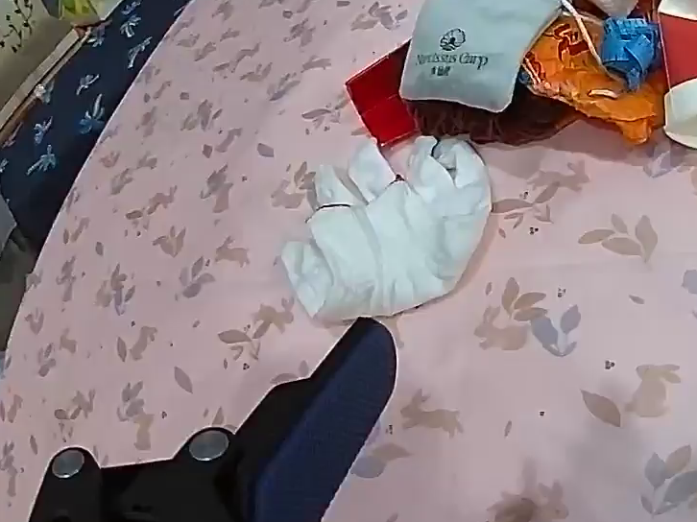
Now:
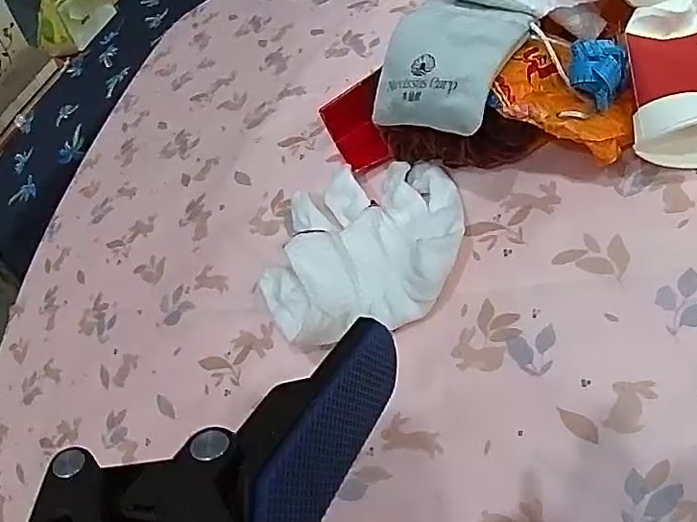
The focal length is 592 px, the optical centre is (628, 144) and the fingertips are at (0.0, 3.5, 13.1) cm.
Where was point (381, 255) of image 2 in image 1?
[406, 231]
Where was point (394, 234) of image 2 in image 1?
[419, 210]
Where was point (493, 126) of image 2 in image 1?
[523, 102]
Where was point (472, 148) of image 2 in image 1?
[501, 124]
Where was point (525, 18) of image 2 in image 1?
out of view
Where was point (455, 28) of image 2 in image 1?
[486, 2]
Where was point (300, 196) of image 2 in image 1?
[324, 169]
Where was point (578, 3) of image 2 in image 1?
out of view
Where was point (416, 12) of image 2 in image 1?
out of view
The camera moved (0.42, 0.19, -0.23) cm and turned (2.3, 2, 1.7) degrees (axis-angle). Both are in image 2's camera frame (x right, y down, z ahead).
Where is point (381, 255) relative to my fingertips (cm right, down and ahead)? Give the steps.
Match in image 1: (406, 231)
Lens distortion: too large to triangulate
Depth ≈ 25.5 cm
Right of the camera ≈ -11.5 cm
Down from the camera ≈ 5.2 cm
Offset = (right, down, depth) - fingertips = (-11.5, 5.2, 25.5) - (0.0, 3.5, 13.1) = (-11.5, 1.7, 12.4) cm
Is that point where the fingertips would close? no
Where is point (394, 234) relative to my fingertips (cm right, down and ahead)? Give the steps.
Match in image 1: (419, 210)
Lens distortion: too large to triangulate
Depth ≈ 26.6 cm
Right of the camera ≈ -11.3 cm
Down from the camera ≈ 4.3 cm
Offset = (right, down, depth) - fingertips = (-11.3, 4.3, 26.6) - (0.0, 3.5, 13.1) = (-11.3, 0.8, 13.5) cm
Is that point where the fingertips would close? no
